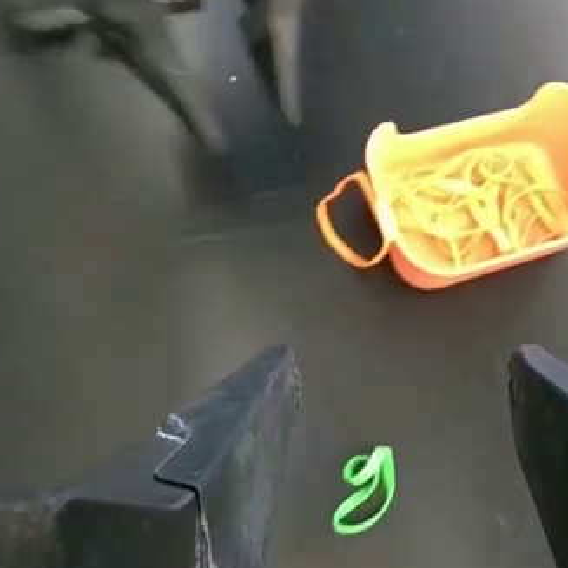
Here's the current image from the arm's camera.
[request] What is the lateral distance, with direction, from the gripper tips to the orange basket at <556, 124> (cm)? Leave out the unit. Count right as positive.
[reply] 12.4
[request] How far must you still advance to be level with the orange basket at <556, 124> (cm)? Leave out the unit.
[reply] 29.9
